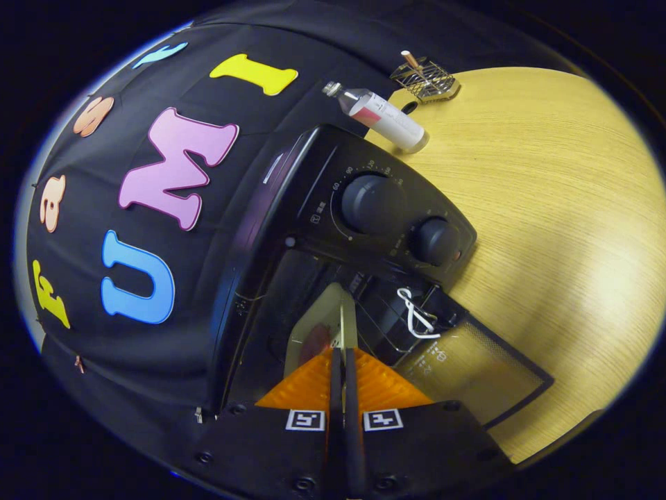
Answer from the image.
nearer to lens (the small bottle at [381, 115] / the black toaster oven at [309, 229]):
black toaster oven
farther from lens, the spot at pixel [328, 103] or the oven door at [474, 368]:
spot at pixel [328, 103]
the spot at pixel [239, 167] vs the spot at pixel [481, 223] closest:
spot at pixel [481, 223]
